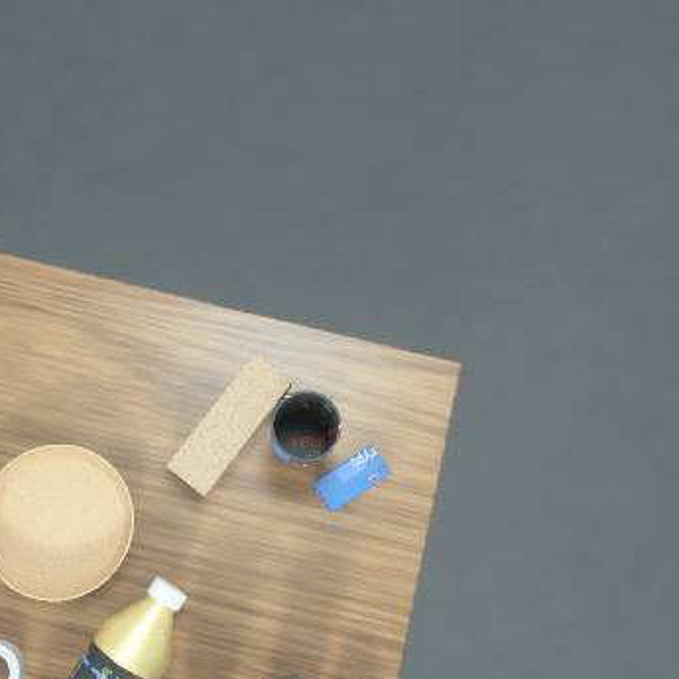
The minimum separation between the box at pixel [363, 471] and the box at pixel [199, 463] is 6.7 cm.
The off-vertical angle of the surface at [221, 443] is 90 degrees.
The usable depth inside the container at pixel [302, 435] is 9.3 cm.
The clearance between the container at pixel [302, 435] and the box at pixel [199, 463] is 0.6 cm.
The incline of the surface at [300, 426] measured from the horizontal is 0 degrees.
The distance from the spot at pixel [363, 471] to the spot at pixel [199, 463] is 14.3 cm.
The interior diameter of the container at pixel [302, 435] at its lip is 5.1 cm.
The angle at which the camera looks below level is 77 degrees.
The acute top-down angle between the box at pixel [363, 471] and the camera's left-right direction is 34 degrees.
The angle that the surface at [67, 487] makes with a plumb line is 90 degrees.
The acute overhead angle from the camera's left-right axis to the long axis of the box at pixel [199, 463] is 54 degrees.
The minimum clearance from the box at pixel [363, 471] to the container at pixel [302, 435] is 1.4 cm.
